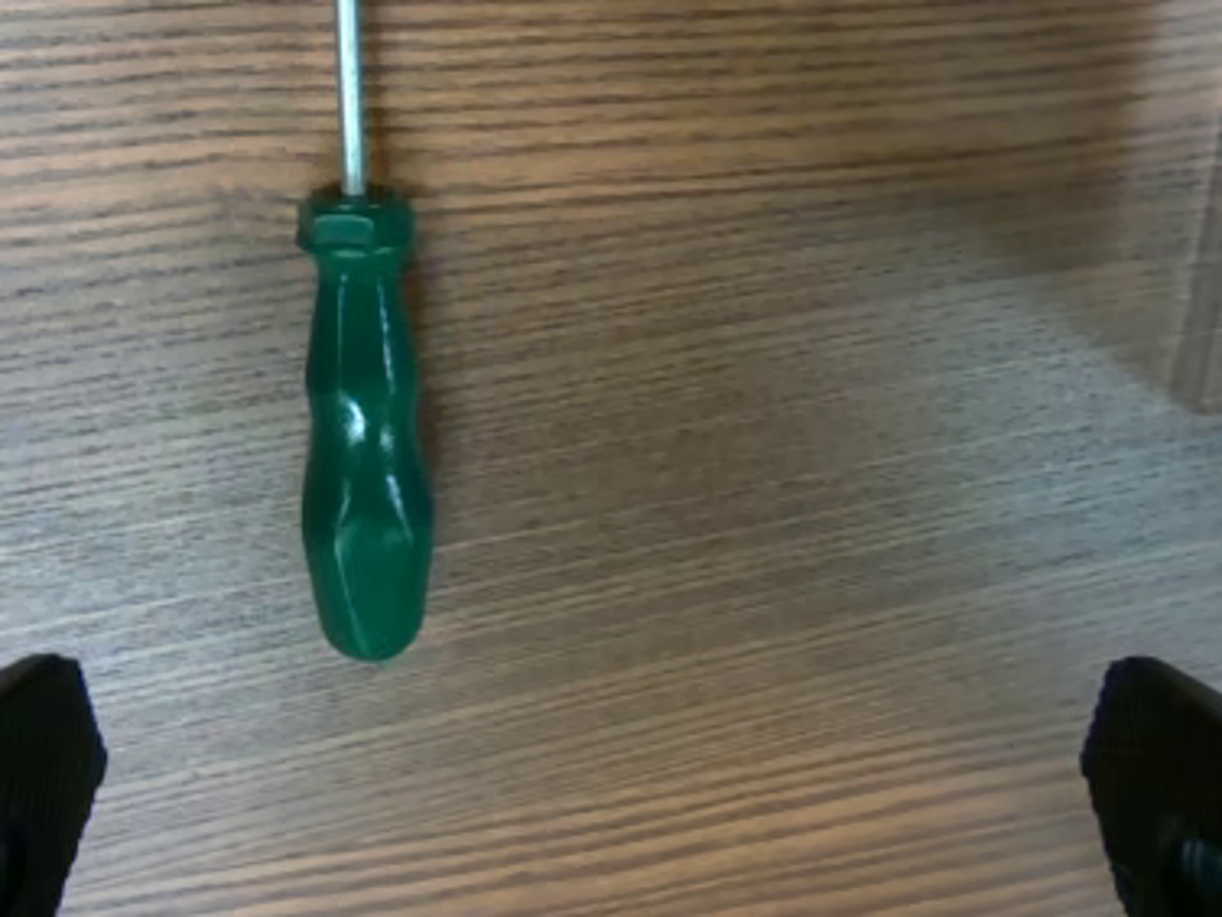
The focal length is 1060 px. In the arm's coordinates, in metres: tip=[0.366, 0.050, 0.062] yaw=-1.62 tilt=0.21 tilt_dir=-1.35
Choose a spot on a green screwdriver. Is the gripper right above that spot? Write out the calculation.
Green screwdriver: pixel (362, 482)
Where the gripper would land: (496, 364)
Offset right in the image ≈ -0.022 m
Offset up in the image ≈ -0.008 m
Image right, in the arm's axes = (cos(yaw), sin(yaw)) = (cos(-1.62), sin(-1.62)) = (-0.049, -0.999)
Image up, in the arm's axes = (-sin(yaw), cos(yaw)) = (0.999, -0.049)
Move = offset right × image right + offset up × image up = -0.022 × (-0.049, -0.999) + (-0.008) × (0.999, -0.049) = (-0.007, 0.022) m
Goal = tip + move = (0.366, 0.050) + (-0.007, 0.022) = (0.359, 0.072) m
Length of the move = √((-0.007)² + 0.022²) = 0.023 m
Lined up (within 0.02 m)? 0.023 ≥ 0.02, so no
